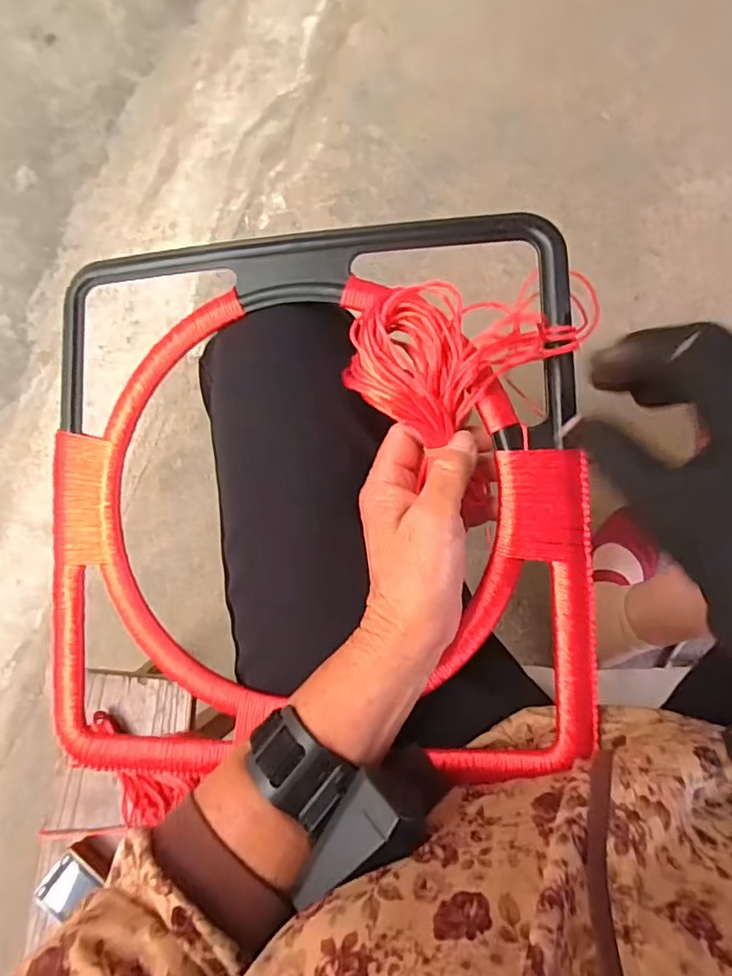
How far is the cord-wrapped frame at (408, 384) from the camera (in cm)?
33.5
